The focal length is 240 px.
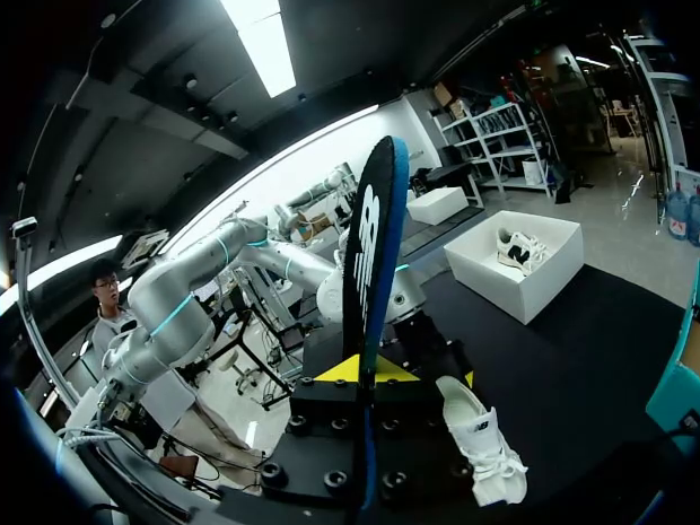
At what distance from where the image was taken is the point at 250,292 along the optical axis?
2.057 meters

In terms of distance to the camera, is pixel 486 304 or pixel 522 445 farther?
pixel 486 304

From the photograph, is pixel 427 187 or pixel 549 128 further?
pixel 427 187

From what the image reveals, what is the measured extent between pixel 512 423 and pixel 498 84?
3.561 meters

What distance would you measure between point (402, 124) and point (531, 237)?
4682 millimetres

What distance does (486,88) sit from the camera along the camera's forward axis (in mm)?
2189

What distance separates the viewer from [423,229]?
1484 millimetres

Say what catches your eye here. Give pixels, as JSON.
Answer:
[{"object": "sneaker", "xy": [481, 443]}, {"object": "insole", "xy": [368, 285]}]

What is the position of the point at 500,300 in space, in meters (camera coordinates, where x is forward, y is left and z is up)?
(0.536, -0.401, -0.101)

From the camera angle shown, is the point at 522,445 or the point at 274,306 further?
the point at 274,306

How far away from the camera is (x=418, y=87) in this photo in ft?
12.941

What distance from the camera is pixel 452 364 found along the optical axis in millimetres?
363

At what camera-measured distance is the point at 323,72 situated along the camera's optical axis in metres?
3.239

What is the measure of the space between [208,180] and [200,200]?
0.464m

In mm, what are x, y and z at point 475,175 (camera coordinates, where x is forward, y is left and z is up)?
(4248, -2608, 1860)

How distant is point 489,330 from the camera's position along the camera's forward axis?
526 millimetres

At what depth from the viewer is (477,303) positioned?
644mm

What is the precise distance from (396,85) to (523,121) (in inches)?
119.38
